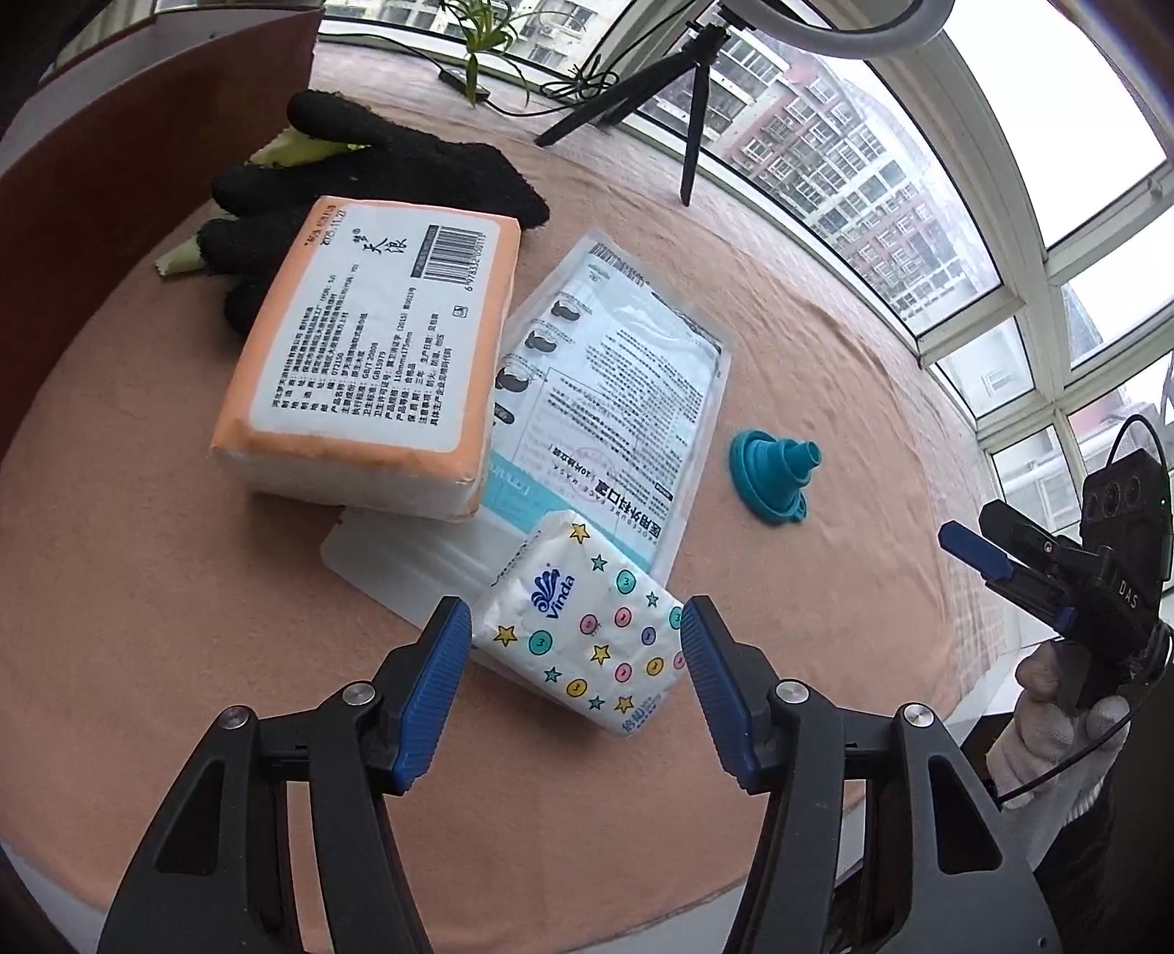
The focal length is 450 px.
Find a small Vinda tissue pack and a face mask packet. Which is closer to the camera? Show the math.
Small Vinda tissue pack: pixel (588, 643), depth ≈ 13.9 cm
Face mask packet: pixel (610, 397), depth ≈ 20.1 cm
Comparison: 13.9 < 20.1
Closer: small Vinda tissue pack
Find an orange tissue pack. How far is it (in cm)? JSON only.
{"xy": [367, 368], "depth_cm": 11.3}
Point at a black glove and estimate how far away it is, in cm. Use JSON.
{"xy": [412, 169], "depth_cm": 17.5}
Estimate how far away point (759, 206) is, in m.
0.523
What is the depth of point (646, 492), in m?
0.197
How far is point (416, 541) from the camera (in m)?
0.151
